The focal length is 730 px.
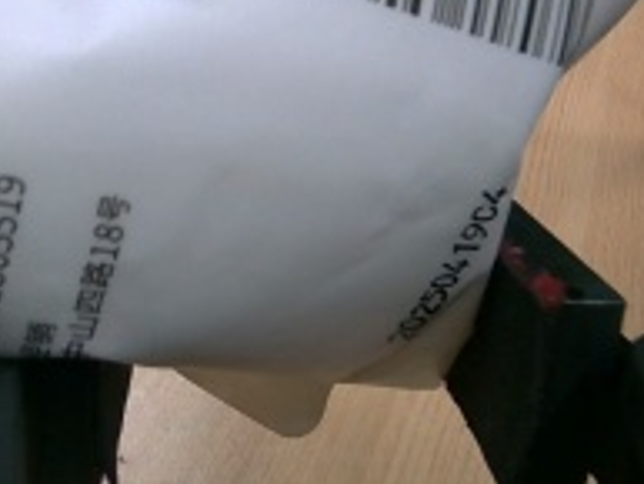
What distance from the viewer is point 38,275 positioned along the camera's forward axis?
5.8 cm

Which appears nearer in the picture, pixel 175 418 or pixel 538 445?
pixel 538 445

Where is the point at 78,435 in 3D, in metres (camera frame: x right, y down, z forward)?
(-0.024, 0.019, 0.069)

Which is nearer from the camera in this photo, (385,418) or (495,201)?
(495,201)

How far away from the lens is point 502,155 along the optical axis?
0.225ft

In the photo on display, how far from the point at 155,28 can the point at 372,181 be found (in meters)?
0.02

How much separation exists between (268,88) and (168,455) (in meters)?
0.13

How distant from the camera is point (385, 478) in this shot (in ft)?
0.55

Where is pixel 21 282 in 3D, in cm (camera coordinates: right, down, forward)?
(-2.5, 0.3, 5.8)

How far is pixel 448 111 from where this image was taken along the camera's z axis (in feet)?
0.21

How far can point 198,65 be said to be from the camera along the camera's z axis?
55 millimetres

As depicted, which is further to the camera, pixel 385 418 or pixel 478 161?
pixel 385 418

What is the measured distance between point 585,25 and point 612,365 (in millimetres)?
33

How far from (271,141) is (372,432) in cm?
12.8

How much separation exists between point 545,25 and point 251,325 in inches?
1.48

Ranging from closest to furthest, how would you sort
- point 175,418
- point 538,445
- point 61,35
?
point 61,35 → point 538,445 → point 175,418

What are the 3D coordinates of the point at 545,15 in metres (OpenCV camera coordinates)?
(0.020, -0.020, 0.067)

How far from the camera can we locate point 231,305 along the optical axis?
65 mm

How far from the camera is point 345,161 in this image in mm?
62

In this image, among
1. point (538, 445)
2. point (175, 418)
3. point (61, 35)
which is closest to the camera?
point (61, 35)

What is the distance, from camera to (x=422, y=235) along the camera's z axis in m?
0.07

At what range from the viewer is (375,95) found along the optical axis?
0.203 feet
